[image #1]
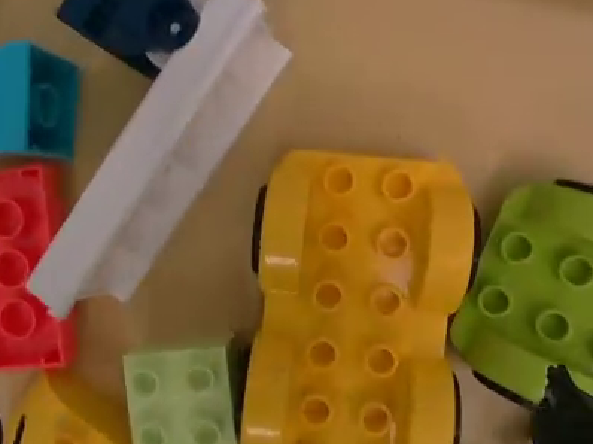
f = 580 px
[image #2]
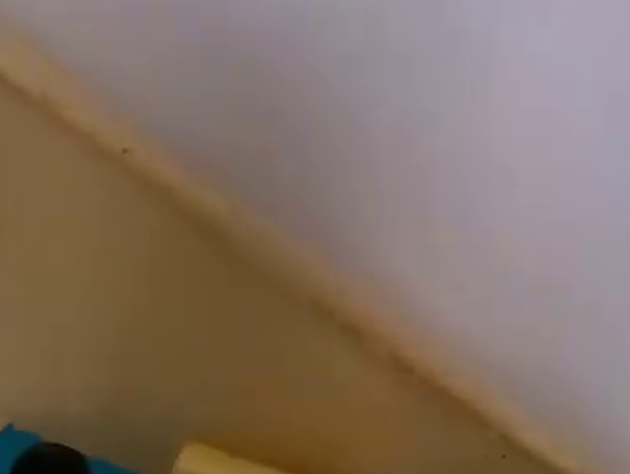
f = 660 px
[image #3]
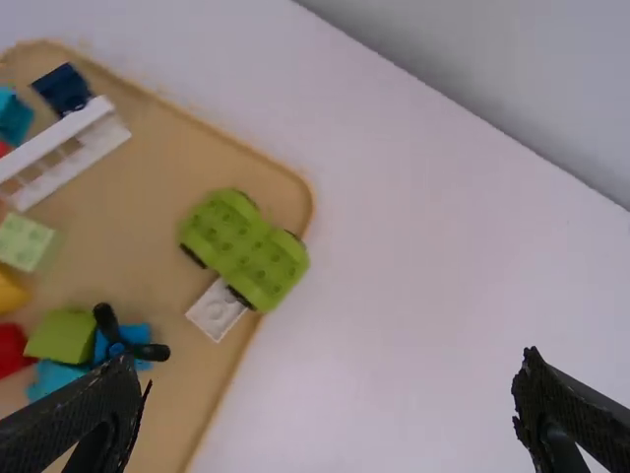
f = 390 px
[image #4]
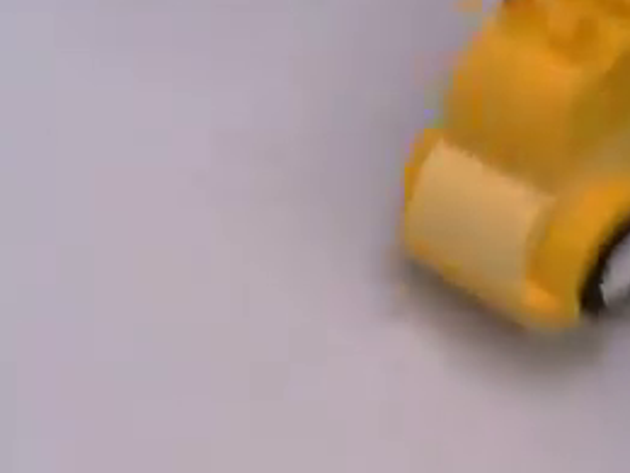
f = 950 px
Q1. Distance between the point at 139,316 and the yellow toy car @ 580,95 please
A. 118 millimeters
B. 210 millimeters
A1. A

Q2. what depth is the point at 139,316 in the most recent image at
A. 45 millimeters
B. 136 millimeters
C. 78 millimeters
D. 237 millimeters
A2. D

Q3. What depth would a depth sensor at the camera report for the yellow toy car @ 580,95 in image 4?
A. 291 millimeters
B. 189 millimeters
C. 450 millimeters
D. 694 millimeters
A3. B

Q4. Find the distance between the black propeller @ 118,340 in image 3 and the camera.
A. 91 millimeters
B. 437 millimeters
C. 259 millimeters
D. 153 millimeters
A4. C

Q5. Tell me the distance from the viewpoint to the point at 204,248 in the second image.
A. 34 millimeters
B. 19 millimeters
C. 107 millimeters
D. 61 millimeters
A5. C

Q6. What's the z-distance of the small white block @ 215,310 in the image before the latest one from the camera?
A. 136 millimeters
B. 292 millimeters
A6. B

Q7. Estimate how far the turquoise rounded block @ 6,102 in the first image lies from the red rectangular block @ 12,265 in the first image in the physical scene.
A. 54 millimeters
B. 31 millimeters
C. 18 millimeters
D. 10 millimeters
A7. A

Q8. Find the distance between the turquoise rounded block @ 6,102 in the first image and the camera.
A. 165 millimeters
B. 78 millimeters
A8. A

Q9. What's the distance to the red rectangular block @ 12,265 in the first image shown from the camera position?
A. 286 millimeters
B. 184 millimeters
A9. B

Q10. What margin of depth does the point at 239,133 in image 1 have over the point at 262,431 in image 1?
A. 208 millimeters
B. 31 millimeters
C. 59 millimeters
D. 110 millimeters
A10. B

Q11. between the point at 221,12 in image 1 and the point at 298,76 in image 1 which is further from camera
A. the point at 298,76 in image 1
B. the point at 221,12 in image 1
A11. A

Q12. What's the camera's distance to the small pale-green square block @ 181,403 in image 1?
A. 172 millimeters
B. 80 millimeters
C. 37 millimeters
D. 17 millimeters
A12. A

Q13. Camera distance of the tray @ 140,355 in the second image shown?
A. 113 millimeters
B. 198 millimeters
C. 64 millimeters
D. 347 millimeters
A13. A

